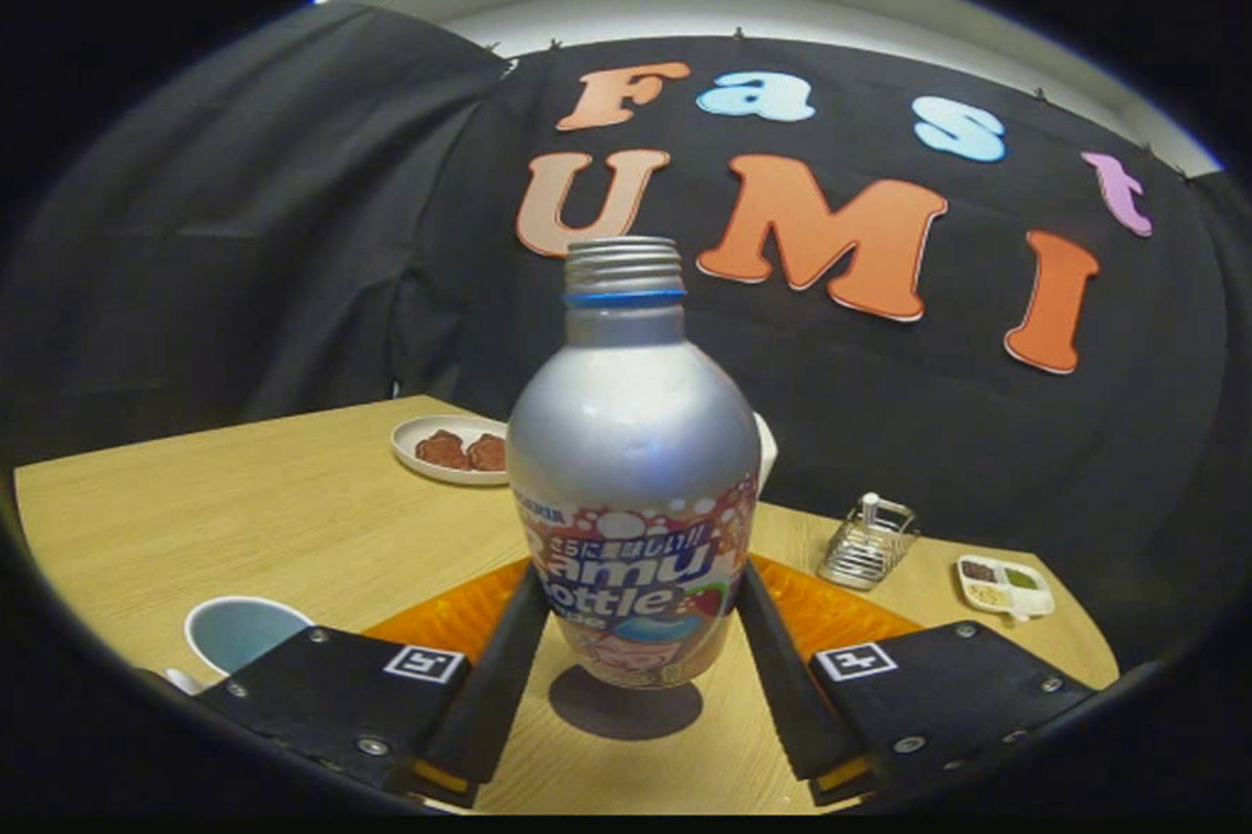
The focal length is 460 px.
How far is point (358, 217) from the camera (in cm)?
71.1
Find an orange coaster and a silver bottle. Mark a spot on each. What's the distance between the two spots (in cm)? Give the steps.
Orange coaster: at (450, 625), depth ≈ 9.8 cm
Silver bottle: at (633, 472), depth ≈ 9.2 cm
Gap across the image ≈ 6.8 cm
Depth gap = 9.8 - 9.2 = 0.6 cm
Distance = sqrt(gap across the image^2 + depth gap^2) = sqrt(6.8^2 + 0.6^2) = 6.8 cm
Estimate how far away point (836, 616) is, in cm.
9.9
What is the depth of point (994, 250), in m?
0.535
